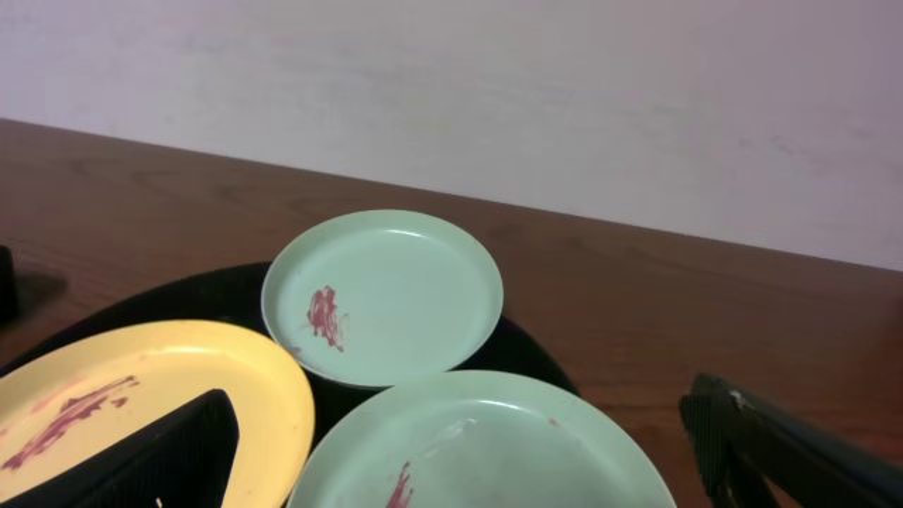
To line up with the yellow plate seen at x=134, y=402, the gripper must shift left.
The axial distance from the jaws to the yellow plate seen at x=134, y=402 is 13.9 centimetres.
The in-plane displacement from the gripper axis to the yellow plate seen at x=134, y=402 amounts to 19.0 centimetres left and 12.6 centimetres down.
